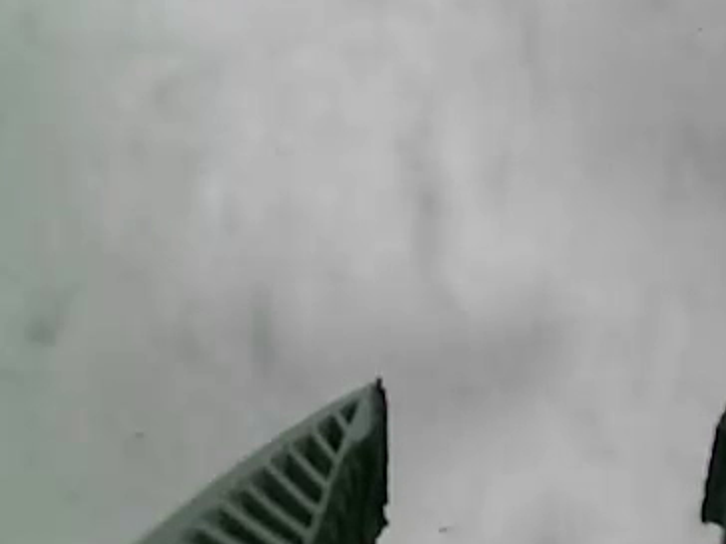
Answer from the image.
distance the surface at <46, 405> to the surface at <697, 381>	12.5 cm
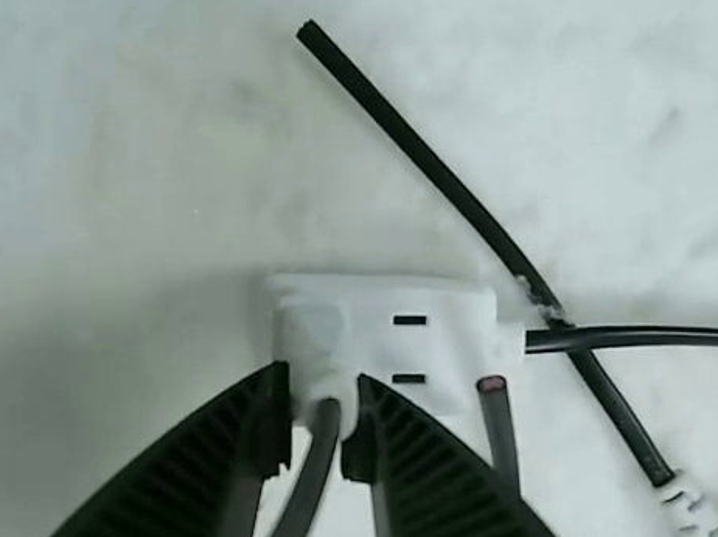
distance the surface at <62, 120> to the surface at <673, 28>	14.1 cm
